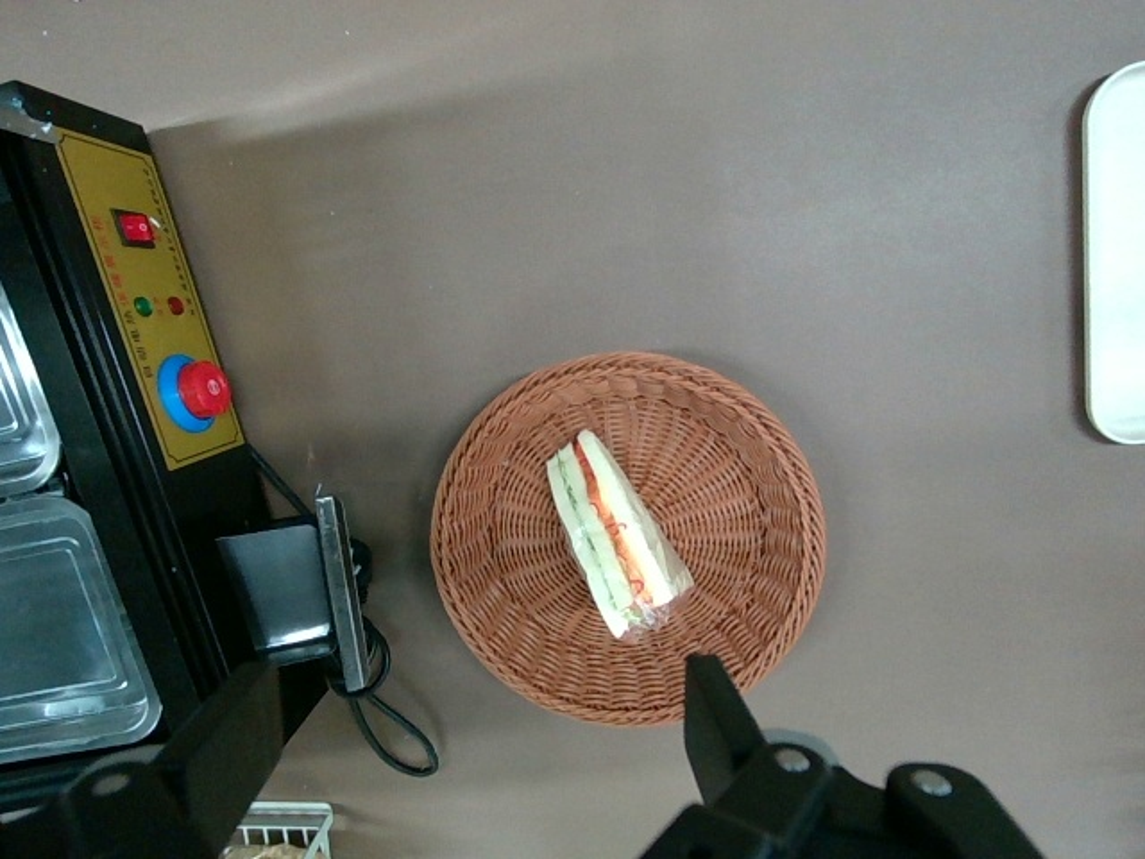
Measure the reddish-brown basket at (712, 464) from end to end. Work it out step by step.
True size ≈ 29.2 cm
Opposite edges: (432, 538), (823, 538)
Size in pixels = 823 - 432 = 391 px
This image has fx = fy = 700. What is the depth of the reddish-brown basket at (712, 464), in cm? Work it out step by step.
Distance from the camera = focal length * true size / size in pixels = 700 * 29.2 / 391 = 52.3 cm
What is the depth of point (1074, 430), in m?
0.527
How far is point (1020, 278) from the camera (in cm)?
51.0
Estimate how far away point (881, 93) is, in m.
0.496
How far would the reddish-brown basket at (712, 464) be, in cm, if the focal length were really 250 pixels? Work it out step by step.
Distance from the camera = focal length * true size / size in pixels = 250 * 29.2 / 391 = 18.7 cm
